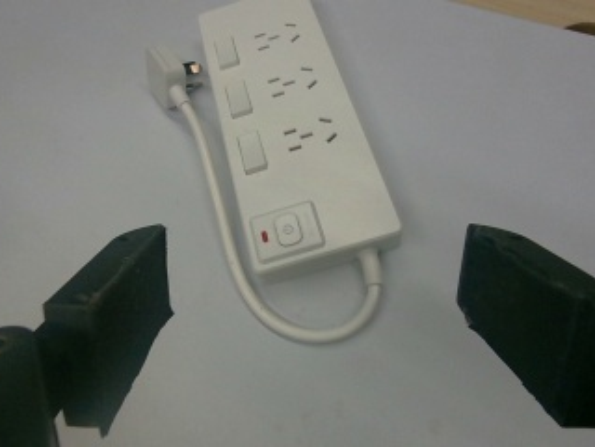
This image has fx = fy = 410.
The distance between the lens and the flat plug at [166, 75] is 27.4cm.
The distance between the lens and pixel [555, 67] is 27.4cm.
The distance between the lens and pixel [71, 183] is 29.2cm.
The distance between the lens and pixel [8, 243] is 28.0cm.
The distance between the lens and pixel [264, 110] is 26.2cm.
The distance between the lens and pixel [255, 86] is 27.1cm.
